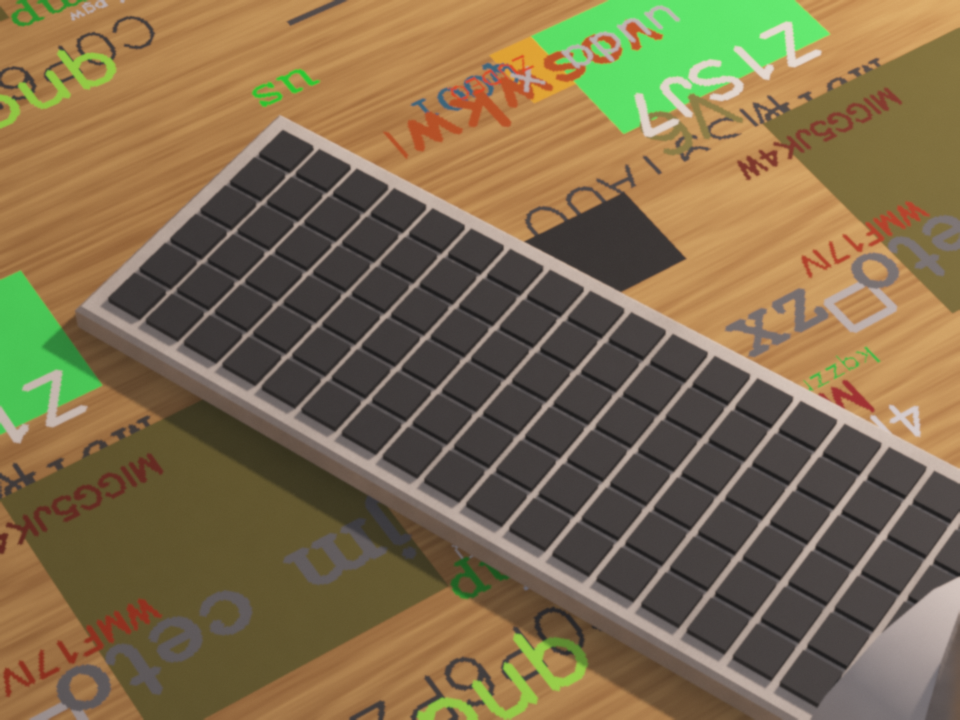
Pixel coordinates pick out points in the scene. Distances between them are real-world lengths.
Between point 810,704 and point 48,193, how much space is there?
1.268ft

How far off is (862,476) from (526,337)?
0.457 feet

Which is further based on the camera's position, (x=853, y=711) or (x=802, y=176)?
(x=802, y=176)

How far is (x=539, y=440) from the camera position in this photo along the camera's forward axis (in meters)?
0.944

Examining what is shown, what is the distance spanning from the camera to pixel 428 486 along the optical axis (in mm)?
934

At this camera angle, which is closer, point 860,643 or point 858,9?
point 860,643

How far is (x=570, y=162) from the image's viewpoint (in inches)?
41.59

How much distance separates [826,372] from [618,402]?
89mm

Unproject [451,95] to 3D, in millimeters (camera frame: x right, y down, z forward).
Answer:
(-12, -113, 1081)

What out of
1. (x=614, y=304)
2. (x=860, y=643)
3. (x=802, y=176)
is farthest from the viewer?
(x=802, y=176)

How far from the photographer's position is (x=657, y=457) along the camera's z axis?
0.939 meters

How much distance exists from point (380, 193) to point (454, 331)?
0.079 meters

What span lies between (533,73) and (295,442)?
225 millimetres

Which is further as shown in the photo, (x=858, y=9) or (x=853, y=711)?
(x=858, y=9)

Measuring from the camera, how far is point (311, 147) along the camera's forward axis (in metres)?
1.038

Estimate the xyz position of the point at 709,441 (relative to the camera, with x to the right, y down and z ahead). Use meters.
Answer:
(0.086, 0.030, 0.946)

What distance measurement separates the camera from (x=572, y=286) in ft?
3.252

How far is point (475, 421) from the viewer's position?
3.115 feet

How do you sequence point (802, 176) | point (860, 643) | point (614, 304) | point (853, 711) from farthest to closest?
1. point (802, 176)
2. point (614, 304)
3. point (860, 643)
4. point (853, 711)

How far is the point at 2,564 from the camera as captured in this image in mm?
930

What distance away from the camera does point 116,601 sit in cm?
91.9

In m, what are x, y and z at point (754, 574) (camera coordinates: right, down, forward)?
(0.098, 0.077, 0.906)
